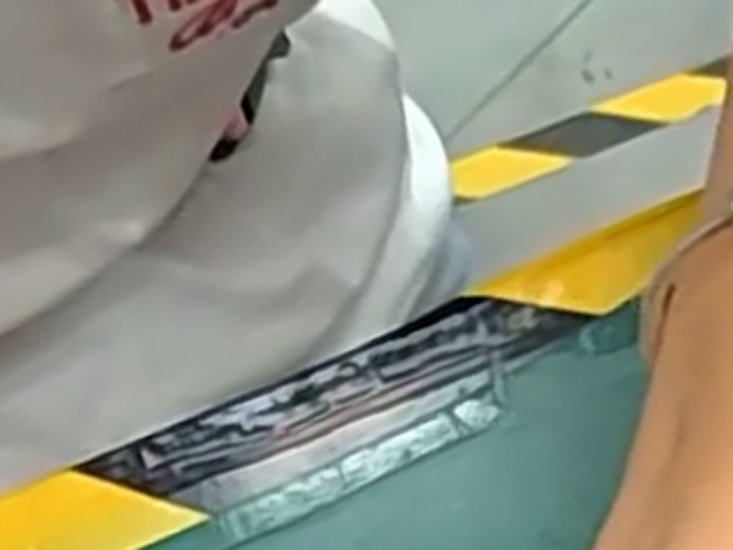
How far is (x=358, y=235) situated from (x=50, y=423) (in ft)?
0.334

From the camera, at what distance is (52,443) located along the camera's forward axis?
1.171ft

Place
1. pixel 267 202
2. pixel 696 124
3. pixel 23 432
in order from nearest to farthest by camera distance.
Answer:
pixel 23 432
pixel 267 202
pixel 696 124

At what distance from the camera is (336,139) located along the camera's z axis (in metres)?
0.428

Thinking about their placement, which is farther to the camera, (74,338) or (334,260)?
(334,260)

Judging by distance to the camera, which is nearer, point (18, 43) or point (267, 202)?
point (18, 43)

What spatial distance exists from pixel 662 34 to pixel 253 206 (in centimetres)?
92.8

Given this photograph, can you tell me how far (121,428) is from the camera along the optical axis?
14.14 inches

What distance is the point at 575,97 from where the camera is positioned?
123.9 cm

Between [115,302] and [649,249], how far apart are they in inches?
5.48

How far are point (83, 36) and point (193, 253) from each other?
119 millimetres

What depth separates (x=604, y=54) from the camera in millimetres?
1257

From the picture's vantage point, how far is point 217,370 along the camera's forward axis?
0.373 meters

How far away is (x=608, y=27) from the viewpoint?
1268 mm

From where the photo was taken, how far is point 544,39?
126.3cm

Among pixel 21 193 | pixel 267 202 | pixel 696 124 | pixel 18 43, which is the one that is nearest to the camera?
pixel 18 43

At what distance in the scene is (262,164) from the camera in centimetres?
40.3

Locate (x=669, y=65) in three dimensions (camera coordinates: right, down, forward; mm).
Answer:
(236, -163, 1253)

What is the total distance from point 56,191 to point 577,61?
97.4 centimetres

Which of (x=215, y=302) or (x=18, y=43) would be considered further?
(x=215, y=302)

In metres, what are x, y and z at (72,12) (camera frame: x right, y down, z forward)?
(-0.048, -0.043, 0.259)

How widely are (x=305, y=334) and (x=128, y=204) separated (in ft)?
0.256

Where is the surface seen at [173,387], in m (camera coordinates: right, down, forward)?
(-0.045, 0.026, 0.365)
